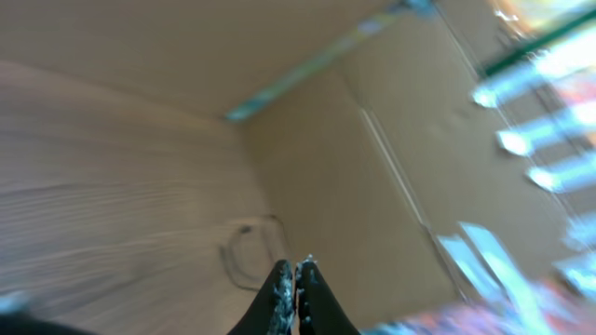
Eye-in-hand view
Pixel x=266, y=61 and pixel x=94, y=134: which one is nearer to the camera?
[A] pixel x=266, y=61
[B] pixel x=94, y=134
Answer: B
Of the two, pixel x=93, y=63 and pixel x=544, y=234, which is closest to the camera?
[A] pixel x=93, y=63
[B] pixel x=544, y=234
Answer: A
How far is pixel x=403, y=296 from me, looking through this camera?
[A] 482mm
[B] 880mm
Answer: B
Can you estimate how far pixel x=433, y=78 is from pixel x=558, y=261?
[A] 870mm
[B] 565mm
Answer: B
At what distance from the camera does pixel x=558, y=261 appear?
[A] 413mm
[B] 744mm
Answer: B
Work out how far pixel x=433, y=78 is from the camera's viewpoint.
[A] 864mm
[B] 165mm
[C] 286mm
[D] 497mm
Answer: A
